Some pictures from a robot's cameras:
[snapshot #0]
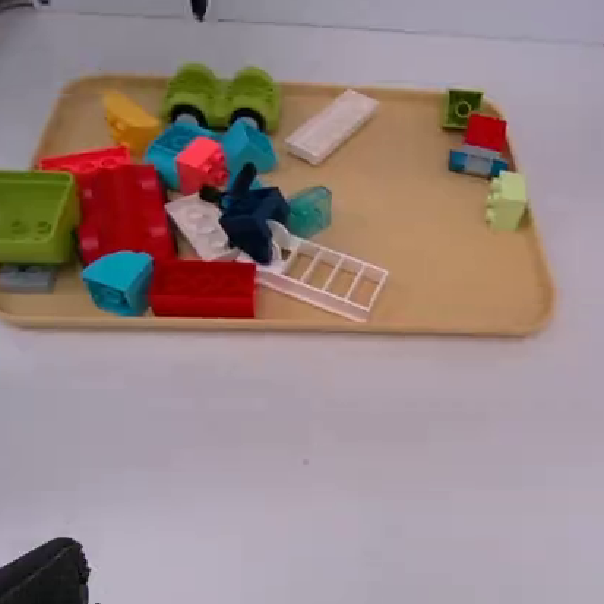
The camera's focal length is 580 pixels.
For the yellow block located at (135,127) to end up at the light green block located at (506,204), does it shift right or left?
Right.

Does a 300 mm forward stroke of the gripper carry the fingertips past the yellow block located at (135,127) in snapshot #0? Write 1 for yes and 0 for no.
0

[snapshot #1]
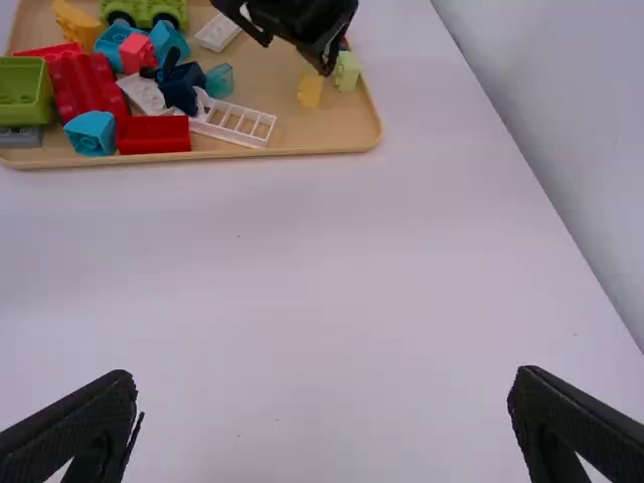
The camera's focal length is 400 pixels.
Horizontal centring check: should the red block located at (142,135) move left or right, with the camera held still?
Right.

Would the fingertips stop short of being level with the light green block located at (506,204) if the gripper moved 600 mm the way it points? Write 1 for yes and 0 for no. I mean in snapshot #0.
0

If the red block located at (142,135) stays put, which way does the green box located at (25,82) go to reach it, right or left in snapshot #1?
Right.

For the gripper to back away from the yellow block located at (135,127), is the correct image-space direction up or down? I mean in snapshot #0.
Down.

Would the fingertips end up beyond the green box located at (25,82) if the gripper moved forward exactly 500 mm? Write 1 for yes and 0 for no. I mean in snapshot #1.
1

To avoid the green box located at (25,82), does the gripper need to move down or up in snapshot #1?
Down.

